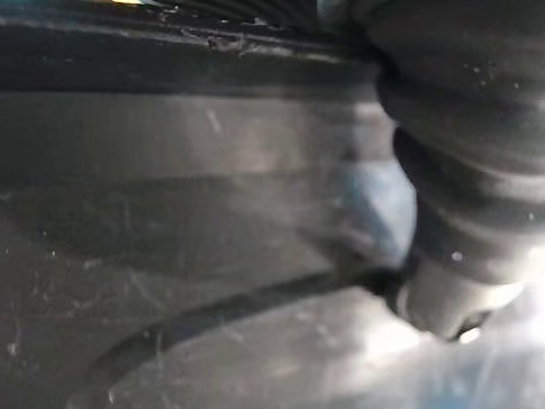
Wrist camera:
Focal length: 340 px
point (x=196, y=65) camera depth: 7.0 cm
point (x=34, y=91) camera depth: 6.9 cm
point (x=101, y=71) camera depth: 6.8 cm
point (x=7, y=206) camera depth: 7.2 cm
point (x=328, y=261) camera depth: 8.7 cm
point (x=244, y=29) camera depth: 6.7 cm
